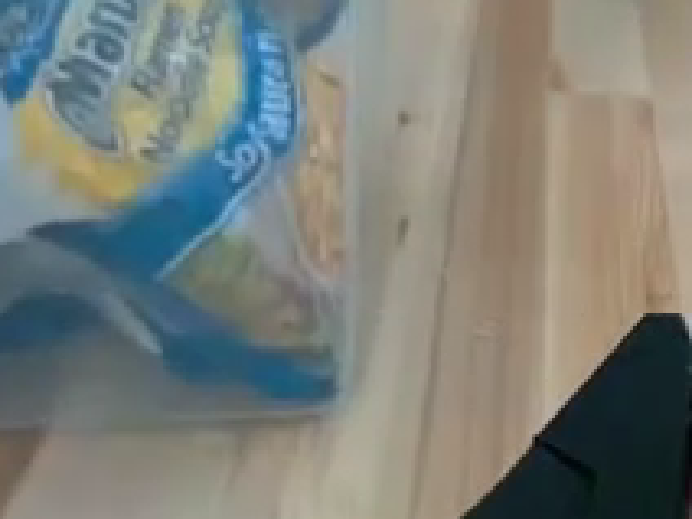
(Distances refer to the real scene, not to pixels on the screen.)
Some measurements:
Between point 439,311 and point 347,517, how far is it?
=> Straight line: 8.7 cm.
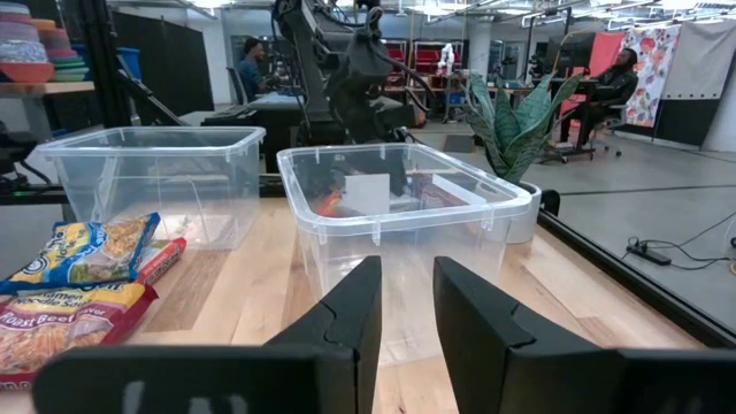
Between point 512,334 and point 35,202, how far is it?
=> Straight line: 88.0 cm.
